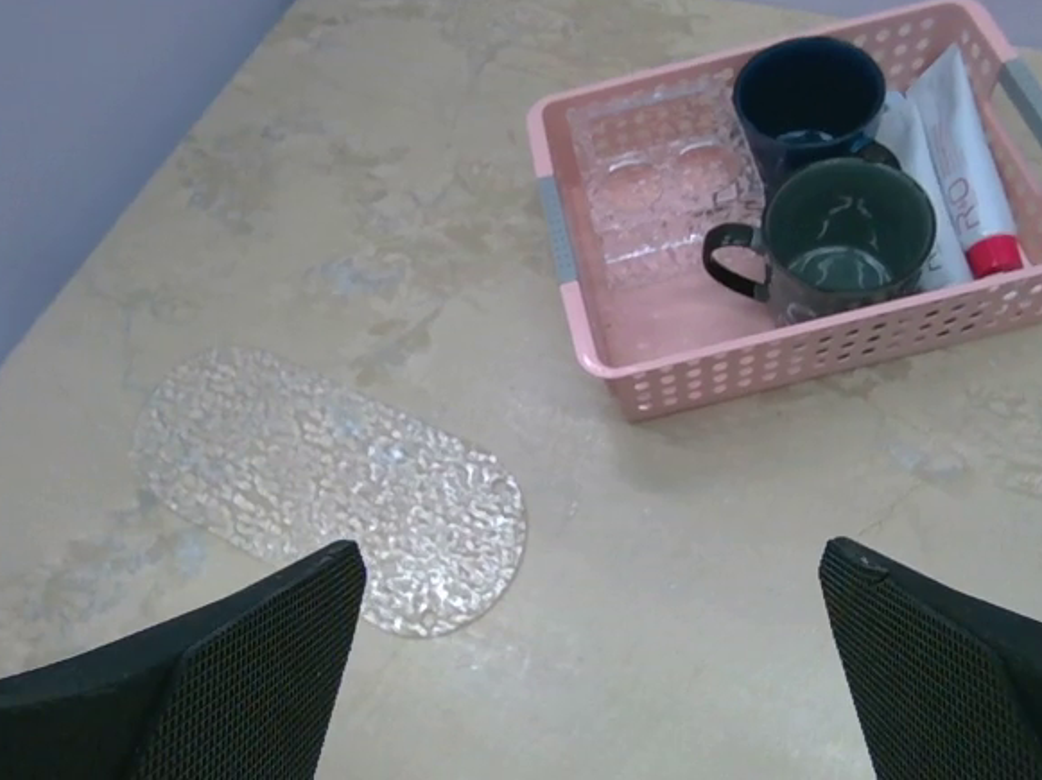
What's the span of the dark mug @ (x=840, y=237) along its longest direction? (in cm) 12.9
Camera distance of the dark mug @ (x=840, y=237)? (in cm) 45.4
Need the farther of the tray and the grey grip strip @ (x=1024, y=90) from the camera. tray
